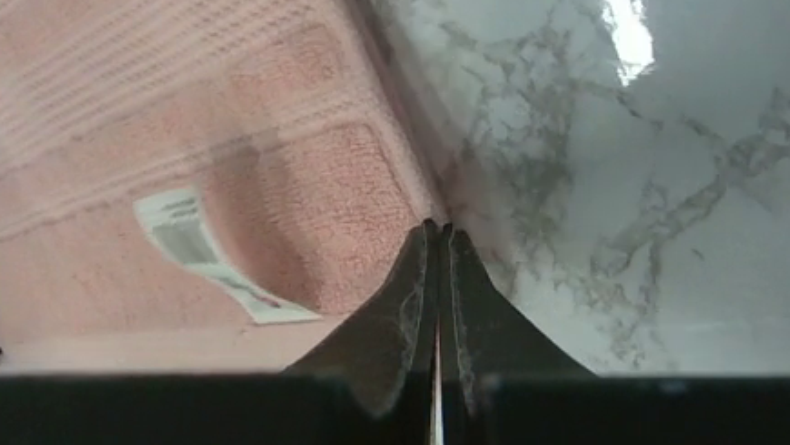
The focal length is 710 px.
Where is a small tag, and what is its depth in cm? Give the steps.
Pixel: (171, 217)
Edges: (152, 195), (277, 322)
Size in pixels = sqrt((277 - 152)**2 + (322 - 195)**2) = 178 px
Actual size ~ 5.3 cm
Depth = focal length * actual size / size in pixels = 710 * 5.3 / 178 = 21.1 cm
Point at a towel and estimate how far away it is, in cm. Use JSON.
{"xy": [115, 19], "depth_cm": 19.6}
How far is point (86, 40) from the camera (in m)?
0.208
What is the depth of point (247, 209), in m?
0.188
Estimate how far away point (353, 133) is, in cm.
16.1
